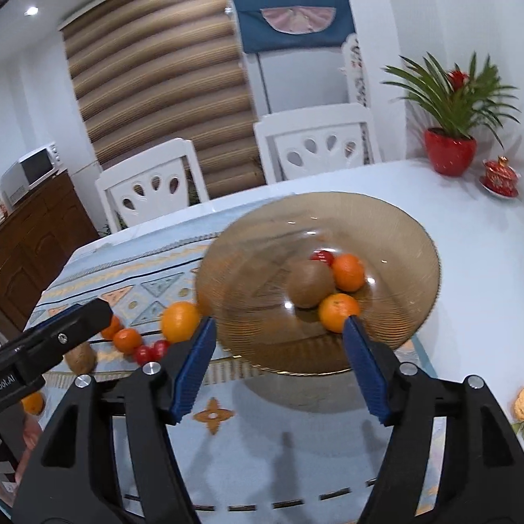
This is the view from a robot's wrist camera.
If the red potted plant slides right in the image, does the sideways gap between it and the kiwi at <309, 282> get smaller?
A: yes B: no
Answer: B: no
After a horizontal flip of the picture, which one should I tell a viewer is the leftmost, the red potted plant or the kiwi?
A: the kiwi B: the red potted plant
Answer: B: the red potted plant
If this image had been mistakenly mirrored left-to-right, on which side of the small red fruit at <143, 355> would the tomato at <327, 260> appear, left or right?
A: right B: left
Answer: B: left
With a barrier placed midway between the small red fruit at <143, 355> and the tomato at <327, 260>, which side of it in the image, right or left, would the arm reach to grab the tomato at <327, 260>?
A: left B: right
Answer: B: right
